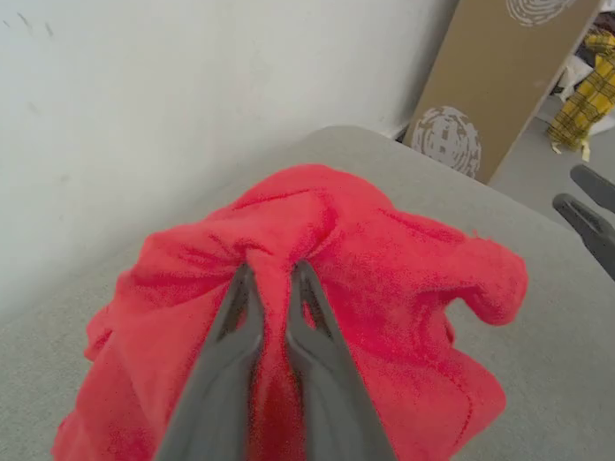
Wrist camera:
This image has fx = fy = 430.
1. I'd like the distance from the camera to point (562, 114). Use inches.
Around 47.1 inches
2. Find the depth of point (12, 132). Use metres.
Around 0.374 metres
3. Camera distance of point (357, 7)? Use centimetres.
Around 67.7 centimetres
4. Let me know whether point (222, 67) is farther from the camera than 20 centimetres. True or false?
True
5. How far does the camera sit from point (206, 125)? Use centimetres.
Around 56.9 centimetres
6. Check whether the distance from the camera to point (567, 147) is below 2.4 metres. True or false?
True
